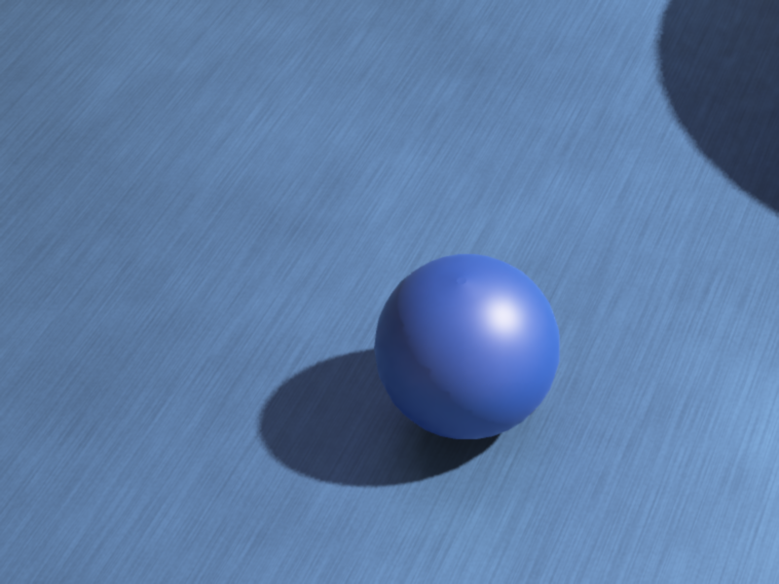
**Question:** Find the depth of the ball at <466, 346>. Measure in mm. Tell me briefly.
**Answer:** 311 mm or so.

**Question:** Find the depth of point <18, 316>. Measure in mm. Tell me briefly.
**Answer:** 379 mm or so.

**Question:** Find the depth of point <492, 313>. Measure in mm. Tell me briefly.
**Answer:** 313 mm or so.

**Question:** Find the depth of point <546, 378>. Measure in mm. Tell me briefly.
**Answer:** 322 mm or so.

